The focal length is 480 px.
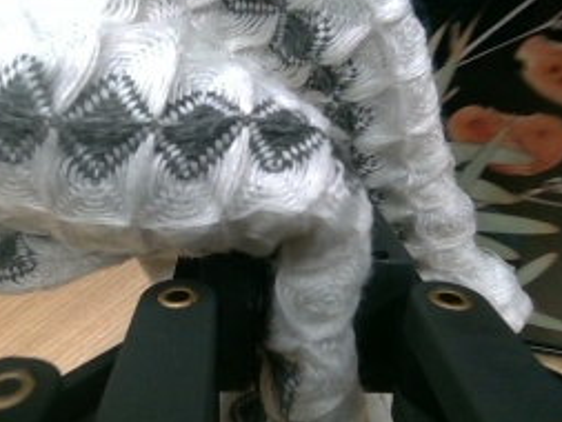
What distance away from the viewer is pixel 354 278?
7.2 cm

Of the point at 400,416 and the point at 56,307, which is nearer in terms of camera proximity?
the point at 400,416

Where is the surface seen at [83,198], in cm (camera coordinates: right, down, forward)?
(-2.4, -0.1, 5.7)

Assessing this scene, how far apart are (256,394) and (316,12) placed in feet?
0.204

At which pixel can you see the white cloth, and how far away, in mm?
(101,118), 55 mm

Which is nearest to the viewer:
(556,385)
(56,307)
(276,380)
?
(556,385)

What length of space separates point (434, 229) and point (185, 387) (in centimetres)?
5.6

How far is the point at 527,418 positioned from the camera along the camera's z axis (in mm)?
52

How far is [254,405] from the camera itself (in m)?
0.083

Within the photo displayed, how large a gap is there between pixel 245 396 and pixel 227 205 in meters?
0.040

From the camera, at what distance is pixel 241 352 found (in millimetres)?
79

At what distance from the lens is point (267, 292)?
76 millimetres

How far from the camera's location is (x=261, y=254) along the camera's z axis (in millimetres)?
73

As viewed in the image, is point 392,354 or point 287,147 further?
point 392,354

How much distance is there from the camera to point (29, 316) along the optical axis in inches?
6.06

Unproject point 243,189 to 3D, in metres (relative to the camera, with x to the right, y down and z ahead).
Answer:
(-0.005, -0.003, 0.060)

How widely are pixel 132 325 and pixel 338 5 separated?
53 mm

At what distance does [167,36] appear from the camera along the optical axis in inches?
2.39
